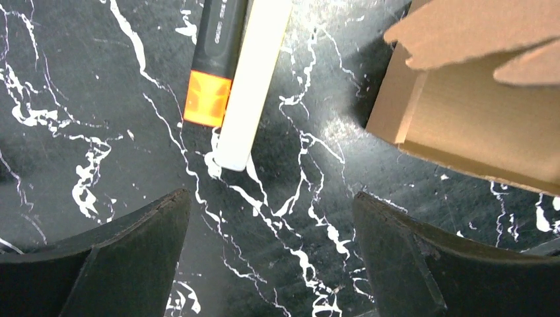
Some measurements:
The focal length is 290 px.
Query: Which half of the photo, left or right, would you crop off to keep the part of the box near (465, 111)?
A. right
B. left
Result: B.
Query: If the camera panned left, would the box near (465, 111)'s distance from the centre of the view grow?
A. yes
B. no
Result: A.
